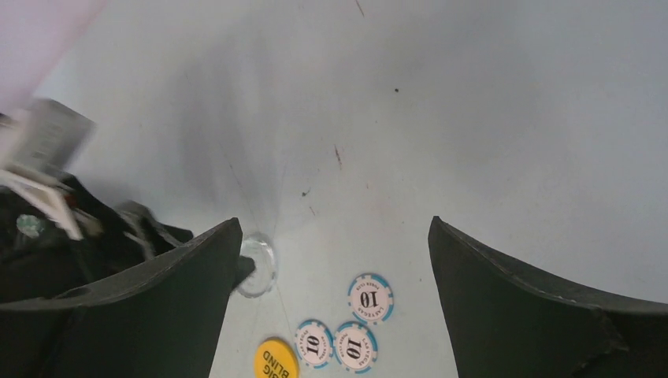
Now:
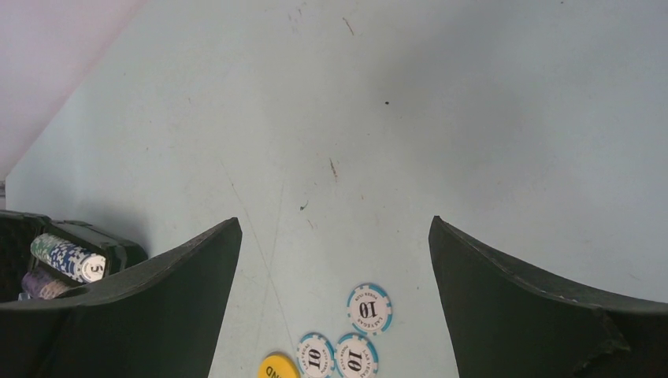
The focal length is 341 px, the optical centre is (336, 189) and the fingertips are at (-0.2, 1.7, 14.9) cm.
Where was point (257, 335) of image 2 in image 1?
[254, 319]
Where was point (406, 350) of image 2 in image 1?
[406, 340]
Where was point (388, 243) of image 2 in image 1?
[392, 234]
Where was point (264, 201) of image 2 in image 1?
[264, 186]
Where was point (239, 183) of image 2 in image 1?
[237, 165]
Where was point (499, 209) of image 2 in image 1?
[506, 206]
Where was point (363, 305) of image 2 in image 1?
[364, 294]
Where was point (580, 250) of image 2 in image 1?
[587, 249]
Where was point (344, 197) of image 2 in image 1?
[348, 185]
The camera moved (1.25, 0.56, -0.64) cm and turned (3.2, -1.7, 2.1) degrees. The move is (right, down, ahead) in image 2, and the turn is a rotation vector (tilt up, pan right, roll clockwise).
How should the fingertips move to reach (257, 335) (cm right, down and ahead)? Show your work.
Same point in image 1: (254, 319)
Lens distortion: small
With the camera's turn undone = (254, 319) rotated by (-3.2, 1.7, -2.1) degrees = (268, 343)
Shift in x = 268 - 257 = 11 px
Pixels from centre = 268 - 336 = -68 px
Depth = (focal length × move right - pixels from centre × move ahead) / shift = (341 × 1.25 - (-68) × (-0.64)) / 11 = (426.25 - 43.52) / 11 = 382.73 / 11 = 34.8 cm
Right of the camera ≈ -8.2 cm
Down from the camera ≈ 15.0 cm
From the fingertips = (right, down, depth) - fingertips = (-8.2, 15.0, 34.8) - (-0.2, 1.7, 14.9) = (-8.0, 13.3, 19.9) cm
Would the fingertips close on that exact spot? no
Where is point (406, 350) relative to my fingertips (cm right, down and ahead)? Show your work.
Same point in image 1: (406, 340)
Lens distortion: small
With the camera's turn undone = (406, 340) rotated by (-3.2, 1.7, -2.1) degrees = (425, 362)
Shift in x = 425 - 406 = 19 px
Pixels from centre = 425 - 336 = 89 px
Depth = (focal length × move right - pixels from centre × move ahead) / shift = (341 × 1.25 - 89 × (-0.64)) / 19 = (426.25 - (-56.96)) / 19 = 483.21 / 19 = 25.4 cm
Right of the camera = (x - centre x) × depth / focal length = (406 - 336) × 25.4 / 341 = 5.2 cm
Down from the camera = (y - centre y) × depth / focal length = (350 - 189) × 25.4 / 341 = 12.0 cm
From the fingertips = (right, down, depth) - fingertips = (5.2, 12.0, 25.4) - (-0.2, 1.7, 14.9) = (5.4, 10.3, 10.5) cm
Would the fingertips close on that exact spot? no
